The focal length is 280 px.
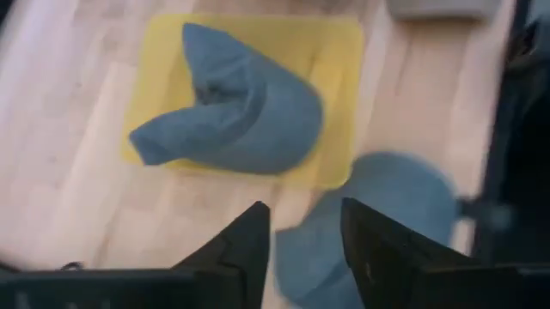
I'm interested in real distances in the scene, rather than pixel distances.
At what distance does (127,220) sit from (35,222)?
0.453 ft

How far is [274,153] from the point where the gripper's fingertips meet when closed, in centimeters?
20.3

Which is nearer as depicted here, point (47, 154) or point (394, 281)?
point (394, 281)

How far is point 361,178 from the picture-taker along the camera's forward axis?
0.304m

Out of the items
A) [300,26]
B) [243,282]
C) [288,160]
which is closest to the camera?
[243,282]

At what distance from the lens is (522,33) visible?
1.024 ft

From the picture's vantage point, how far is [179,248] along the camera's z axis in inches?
13.75

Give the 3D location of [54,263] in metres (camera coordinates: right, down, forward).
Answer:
(-0.297, 0.142, 0.367)

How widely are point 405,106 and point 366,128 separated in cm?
5.5

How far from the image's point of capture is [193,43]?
0.991 ft

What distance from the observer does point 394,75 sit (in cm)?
35.1

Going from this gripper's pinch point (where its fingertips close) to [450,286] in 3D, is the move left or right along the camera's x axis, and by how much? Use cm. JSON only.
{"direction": "right", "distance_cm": 2.0}

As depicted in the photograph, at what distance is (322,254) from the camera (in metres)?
0.288

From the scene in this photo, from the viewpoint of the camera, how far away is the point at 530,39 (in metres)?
0.297

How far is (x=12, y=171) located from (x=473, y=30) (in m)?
0.659

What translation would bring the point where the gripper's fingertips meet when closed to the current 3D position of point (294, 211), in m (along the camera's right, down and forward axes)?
(0.011, 0.047, 0.229)

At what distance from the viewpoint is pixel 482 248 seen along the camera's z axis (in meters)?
0.306

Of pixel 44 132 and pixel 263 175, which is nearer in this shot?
pixel 263 175

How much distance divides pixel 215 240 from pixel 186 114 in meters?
0.236

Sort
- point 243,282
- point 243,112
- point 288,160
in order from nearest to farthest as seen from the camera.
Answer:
point 243,282, point 243,112, point 288,160

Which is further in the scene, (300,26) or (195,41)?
(300,26)

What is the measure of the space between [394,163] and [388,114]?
80mm

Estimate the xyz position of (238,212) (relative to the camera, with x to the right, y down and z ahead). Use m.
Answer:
(-0.048, 0.069, 0.347)

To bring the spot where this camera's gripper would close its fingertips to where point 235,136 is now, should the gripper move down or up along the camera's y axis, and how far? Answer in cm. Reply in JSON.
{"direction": "up", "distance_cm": 4.1}

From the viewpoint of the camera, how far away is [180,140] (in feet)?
0.953

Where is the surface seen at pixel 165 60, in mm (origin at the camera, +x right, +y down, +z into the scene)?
(-160, -139, 397)

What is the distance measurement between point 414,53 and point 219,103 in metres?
0.255
